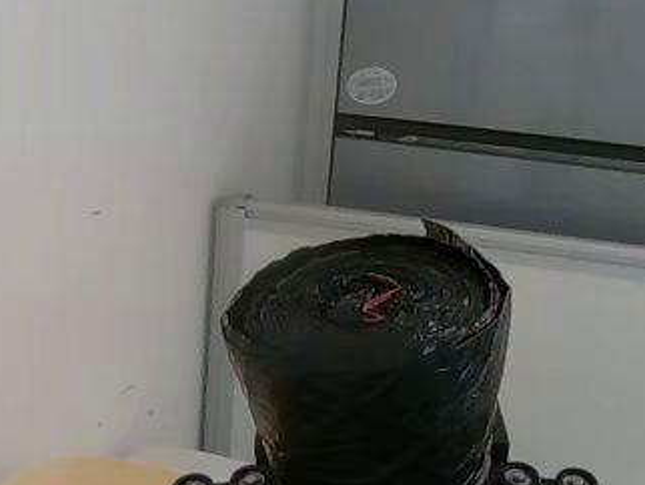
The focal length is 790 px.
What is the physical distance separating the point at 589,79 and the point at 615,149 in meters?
0.105

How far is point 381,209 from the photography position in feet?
4.027

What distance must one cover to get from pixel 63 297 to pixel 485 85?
0.737 metres

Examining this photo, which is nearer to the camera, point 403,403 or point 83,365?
point 403,403

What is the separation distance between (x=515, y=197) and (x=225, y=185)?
18.74 inches

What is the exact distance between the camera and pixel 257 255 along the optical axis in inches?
35.96

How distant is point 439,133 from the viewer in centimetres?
118.5

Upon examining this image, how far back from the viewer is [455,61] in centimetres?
116.1

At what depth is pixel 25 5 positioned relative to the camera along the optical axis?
0.541m

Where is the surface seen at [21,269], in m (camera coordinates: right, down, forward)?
(-0.211, 0.020, 0.569)

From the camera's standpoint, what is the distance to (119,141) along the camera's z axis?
2.211 feet

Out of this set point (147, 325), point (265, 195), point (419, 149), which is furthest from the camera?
point (419, 149)

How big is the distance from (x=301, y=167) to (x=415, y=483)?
1.037 meters

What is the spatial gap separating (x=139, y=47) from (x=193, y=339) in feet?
1.085

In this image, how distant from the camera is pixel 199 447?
93.3 cm

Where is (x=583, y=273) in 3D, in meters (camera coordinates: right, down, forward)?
(0.269, 0.032, 0.802)

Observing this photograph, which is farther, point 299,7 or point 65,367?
point 299,7

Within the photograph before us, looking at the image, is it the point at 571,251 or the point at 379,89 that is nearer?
the point at 571,251

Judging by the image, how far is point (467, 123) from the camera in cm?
117.2

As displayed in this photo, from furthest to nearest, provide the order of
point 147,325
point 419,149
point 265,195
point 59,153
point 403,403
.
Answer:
point 419,149 → point 265,195 → point 147,325 → point 59,153 → point 403,403

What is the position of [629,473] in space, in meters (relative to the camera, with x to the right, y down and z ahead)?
(0.335, 0.251, 0.819)

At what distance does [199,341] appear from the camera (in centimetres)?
89.2

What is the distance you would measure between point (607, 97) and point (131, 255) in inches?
28.55
